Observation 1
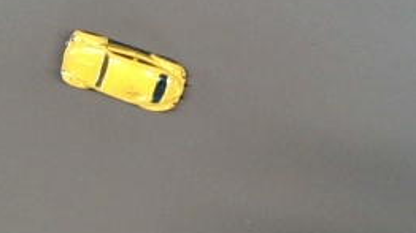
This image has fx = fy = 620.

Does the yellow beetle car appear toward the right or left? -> left
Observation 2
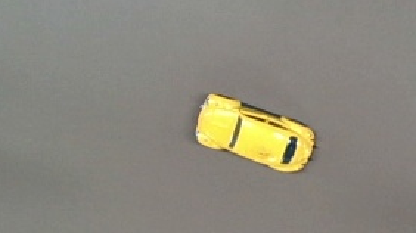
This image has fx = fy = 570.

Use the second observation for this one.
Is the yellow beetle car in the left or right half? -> right
